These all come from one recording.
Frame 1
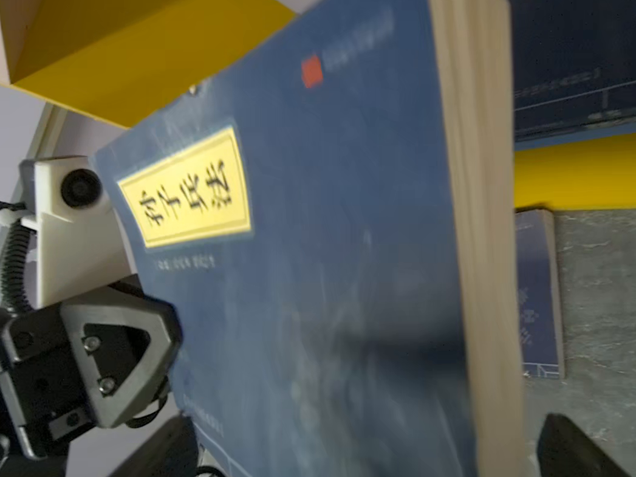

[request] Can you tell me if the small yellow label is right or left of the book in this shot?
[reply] left
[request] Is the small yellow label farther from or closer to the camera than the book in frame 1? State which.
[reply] closer
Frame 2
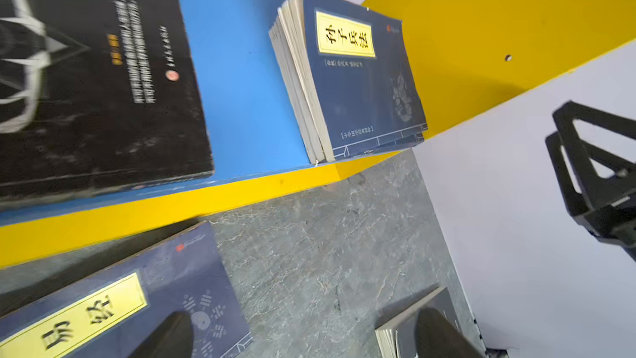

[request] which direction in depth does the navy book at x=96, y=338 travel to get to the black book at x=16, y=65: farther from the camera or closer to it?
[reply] closer
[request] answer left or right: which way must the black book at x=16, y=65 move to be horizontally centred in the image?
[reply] right
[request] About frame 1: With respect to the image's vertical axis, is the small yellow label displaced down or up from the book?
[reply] up
